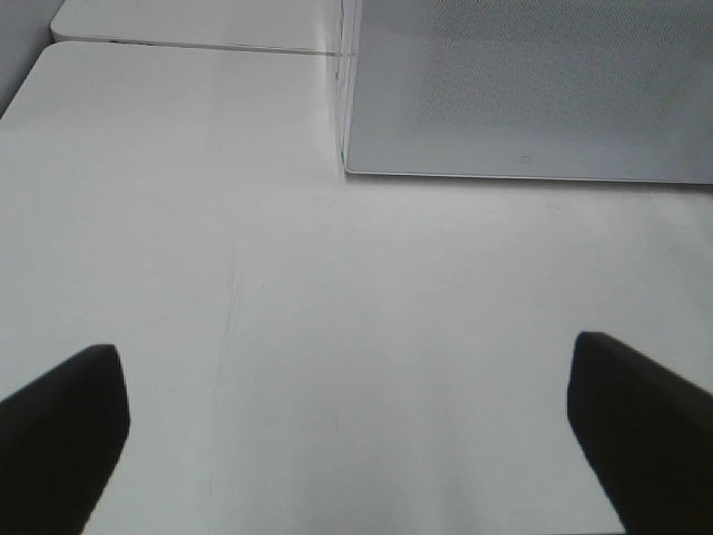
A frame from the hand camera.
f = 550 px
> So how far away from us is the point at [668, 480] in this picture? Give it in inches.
3.5 inches
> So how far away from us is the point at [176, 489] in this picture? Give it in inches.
13.5 inches
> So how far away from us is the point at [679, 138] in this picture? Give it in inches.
20.7 inches
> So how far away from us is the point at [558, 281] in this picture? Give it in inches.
18.7 inches
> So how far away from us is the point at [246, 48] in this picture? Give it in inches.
27.6 inches
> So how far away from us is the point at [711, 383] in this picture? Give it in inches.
16.4 inches
